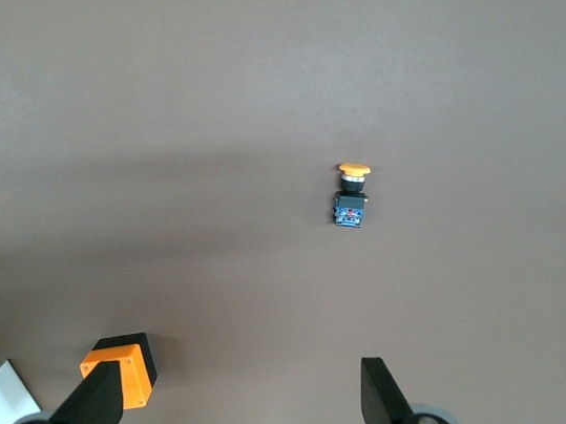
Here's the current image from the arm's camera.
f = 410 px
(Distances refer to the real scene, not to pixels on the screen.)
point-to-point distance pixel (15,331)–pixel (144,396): 22 cm.
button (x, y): (352,196)
